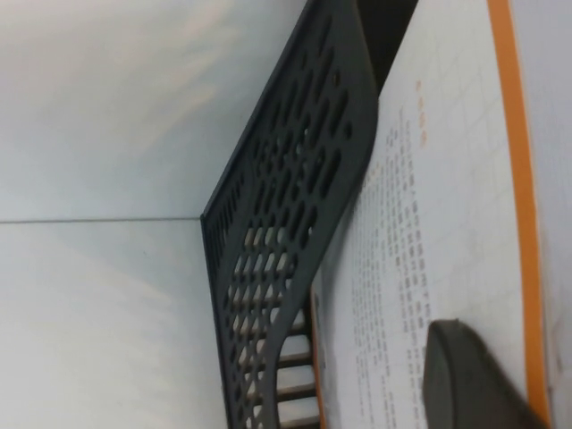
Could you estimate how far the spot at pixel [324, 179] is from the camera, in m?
0.239 metres
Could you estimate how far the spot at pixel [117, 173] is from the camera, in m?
0.361 metres
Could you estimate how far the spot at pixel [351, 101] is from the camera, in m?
0.213 metres
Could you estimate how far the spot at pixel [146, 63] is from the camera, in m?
0.274 metres
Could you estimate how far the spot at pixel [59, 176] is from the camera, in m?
0.349 metres
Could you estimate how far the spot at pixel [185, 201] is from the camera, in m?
0.419 metres
